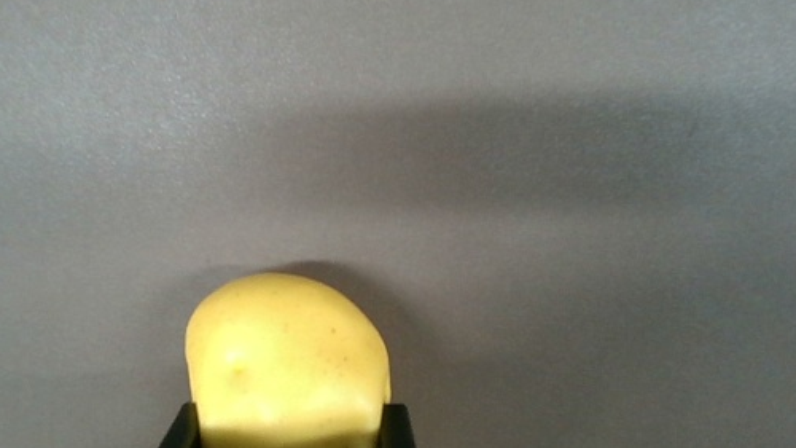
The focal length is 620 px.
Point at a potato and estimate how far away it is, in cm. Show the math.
Location: (285, 392)
Edges: (201, 440), (378, 440)
Size in pixels = 378 - 201 = 177 px
Actual size ≈ 4.1 cm
Depth = focal length * actual size / size in pixels = 620 * 4.1 / 177 = 14.4 cm
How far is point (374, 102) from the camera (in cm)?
16.9
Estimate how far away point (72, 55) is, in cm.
17.2
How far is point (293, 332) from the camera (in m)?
0.143
